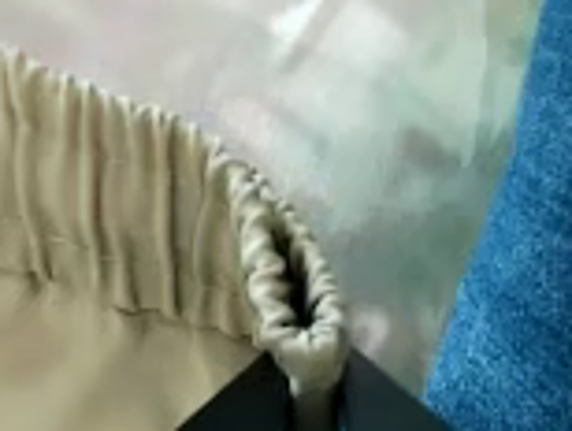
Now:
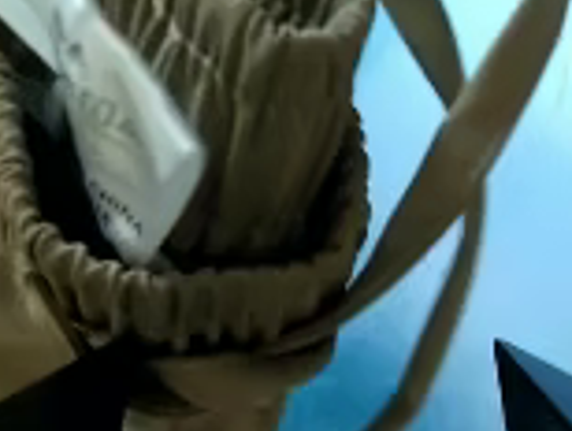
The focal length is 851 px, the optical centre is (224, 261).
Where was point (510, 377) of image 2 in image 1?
on the gripper
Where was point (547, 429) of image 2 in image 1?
on the gripper
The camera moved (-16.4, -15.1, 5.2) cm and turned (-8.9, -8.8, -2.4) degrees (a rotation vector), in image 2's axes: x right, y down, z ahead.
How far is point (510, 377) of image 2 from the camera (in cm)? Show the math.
In image 1: it moves with the camera, so can't triangulate
Depth ≈ 15.4 cm
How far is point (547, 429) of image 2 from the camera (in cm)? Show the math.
In image 1: it moves with the camera, so can't triangulate
Depth ≈ 13.8 cm
